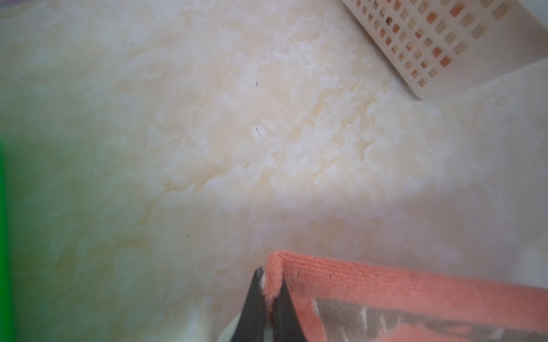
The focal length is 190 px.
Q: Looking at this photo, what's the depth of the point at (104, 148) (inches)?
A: The camera sees the point at (104, 148) at a depth of 6.2 inches.
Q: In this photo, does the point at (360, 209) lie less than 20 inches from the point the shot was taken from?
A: Yes
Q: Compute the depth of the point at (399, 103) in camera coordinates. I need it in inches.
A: The point at (399, 103) has a depth from the camera of 8.0 inches.
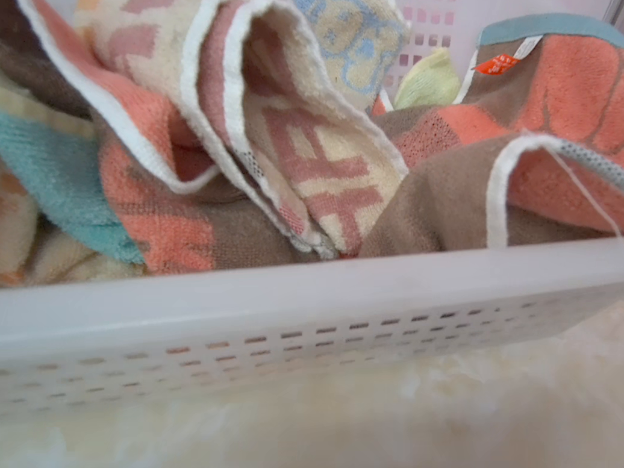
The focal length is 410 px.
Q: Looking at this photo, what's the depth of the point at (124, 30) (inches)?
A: The camera sees the point at (124, 30) at a depth of 6.6 inches.
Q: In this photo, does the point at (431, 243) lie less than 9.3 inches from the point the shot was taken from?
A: Yes
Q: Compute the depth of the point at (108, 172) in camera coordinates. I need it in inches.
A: The point at (108, 172) has a depth from the camera of 6.2 inches.
